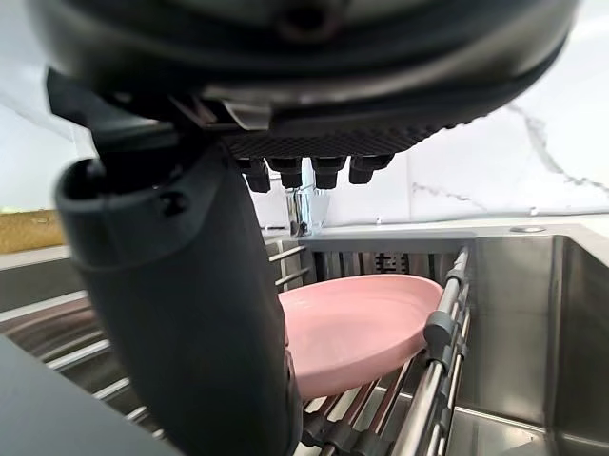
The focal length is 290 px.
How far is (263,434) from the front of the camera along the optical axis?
72mm

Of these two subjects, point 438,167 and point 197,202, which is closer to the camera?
point 197,202

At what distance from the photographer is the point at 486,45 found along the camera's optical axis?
4.2 centimetres

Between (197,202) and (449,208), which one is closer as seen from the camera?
(197,202)

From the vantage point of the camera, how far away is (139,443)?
71 mm

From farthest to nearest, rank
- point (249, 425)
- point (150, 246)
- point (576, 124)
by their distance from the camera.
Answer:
point (576, 124), point (249, 425), point (150, 246)

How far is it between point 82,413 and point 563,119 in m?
0.498

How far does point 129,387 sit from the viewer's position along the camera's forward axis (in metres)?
0.199

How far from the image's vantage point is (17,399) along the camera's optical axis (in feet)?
0.277

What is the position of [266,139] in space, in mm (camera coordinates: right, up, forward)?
(-10, 21, 64)

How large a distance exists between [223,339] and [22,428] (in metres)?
0.067

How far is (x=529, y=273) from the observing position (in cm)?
25.8

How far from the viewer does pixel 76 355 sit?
0.181 m

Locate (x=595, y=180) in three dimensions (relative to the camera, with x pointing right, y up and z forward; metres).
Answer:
(0.343, 0.064, 0.337)

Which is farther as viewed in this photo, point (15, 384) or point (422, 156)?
point (422, 156)

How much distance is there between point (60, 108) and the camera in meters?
0.048

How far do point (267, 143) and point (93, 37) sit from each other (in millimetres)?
35

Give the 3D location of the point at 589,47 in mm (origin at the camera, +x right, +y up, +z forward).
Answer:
(328, 219, 321)

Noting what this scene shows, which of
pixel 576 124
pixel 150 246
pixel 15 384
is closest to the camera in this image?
pixel 150 246

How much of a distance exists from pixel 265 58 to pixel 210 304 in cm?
4.4

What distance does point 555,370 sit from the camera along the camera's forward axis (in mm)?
261

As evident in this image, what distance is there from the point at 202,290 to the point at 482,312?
31.2cm
